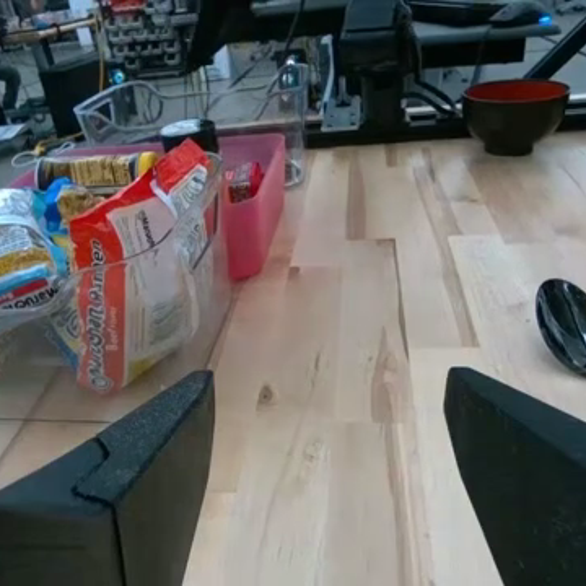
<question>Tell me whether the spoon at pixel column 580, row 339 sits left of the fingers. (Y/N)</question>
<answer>N</answer>
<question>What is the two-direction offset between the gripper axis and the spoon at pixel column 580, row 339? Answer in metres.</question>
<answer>Shift 0.156 m right and 0.067 m down.</answer>
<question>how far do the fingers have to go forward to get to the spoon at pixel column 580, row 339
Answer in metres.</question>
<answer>0.173 m more.</answer>
